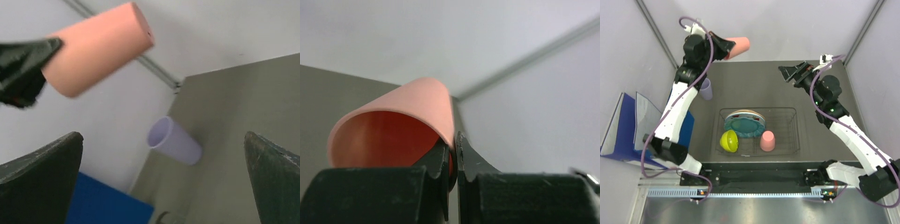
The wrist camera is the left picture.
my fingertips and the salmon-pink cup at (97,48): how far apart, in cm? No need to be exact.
Distance is 20 centimeters.
